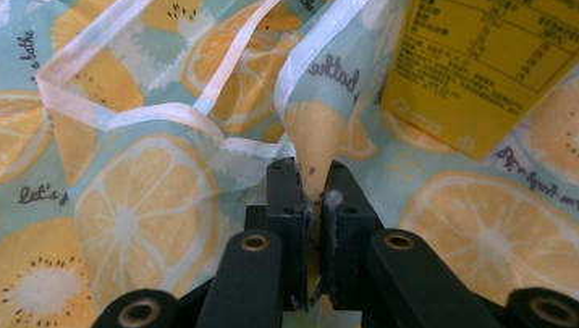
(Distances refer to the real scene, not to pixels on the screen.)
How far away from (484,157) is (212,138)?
0.090 meters

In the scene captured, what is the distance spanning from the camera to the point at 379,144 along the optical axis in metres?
0.128

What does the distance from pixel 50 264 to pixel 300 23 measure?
0.121 meters

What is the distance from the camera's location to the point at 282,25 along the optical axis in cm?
13.3

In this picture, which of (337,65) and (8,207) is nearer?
(337,65)

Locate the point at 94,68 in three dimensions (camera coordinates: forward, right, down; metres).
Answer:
(0.096, -0.055, -0.027)

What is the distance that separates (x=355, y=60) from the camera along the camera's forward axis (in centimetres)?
7.5

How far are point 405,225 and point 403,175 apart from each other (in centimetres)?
1.7

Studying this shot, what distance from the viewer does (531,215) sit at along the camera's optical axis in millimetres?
113

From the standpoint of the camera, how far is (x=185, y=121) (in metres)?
0.091

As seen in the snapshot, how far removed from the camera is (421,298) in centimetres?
5.6

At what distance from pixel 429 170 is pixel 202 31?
9.3 cm

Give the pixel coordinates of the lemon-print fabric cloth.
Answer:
[128, 210]

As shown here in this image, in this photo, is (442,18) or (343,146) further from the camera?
(343,146)

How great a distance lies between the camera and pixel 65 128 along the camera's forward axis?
0.289ft

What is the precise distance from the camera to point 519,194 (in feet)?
0.384

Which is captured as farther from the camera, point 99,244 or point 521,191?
point 521,191

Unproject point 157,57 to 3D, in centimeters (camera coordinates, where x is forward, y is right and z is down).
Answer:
(11.1, -4.2, -3.4)
